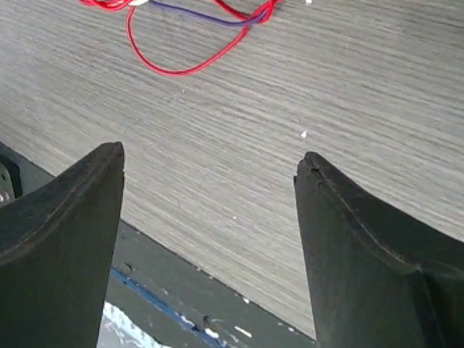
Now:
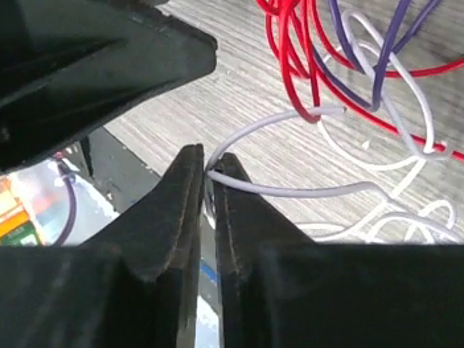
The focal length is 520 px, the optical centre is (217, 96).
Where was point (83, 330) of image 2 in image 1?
on the gripper
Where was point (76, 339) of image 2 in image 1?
on the gripper
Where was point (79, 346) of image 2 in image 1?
on the gripper
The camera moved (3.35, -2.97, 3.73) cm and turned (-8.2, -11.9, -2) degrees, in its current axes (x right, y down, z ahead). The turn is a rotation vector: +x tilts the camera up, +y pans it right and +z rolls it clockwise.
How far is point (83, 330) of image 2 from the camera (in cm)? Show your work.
Same point in image 1: it moves with the camera, so can't triangulate
Depth ≈ 4.0 cm
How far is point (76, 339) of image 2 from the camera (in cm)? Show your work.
Same point in image 1: it moves with the camera, so can't triangulate
Depth ≈ 3.9 cm
